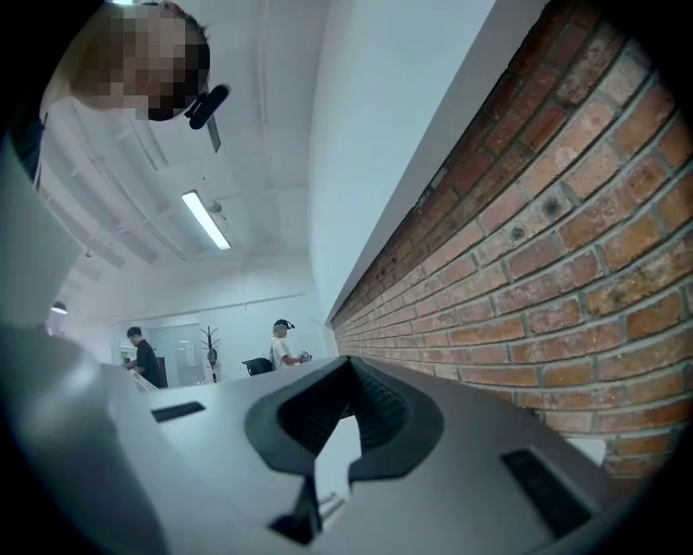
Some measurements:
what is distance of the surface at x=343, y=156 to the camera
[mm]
673 millimetres
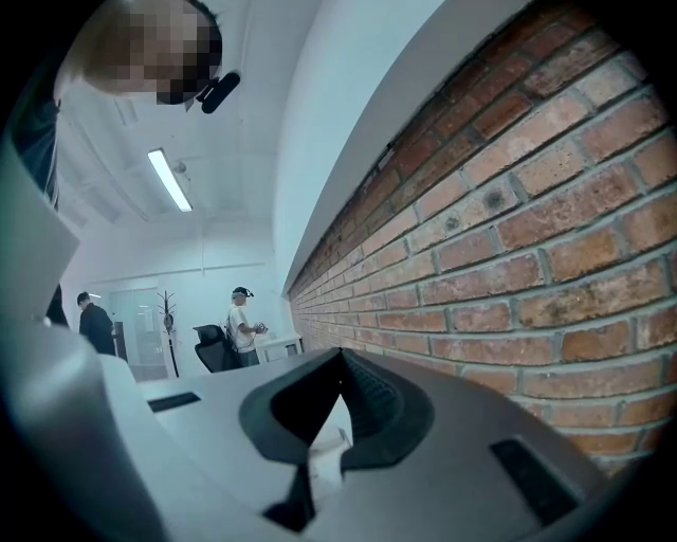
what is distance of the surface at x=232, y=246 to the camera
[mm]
2833 millimetres
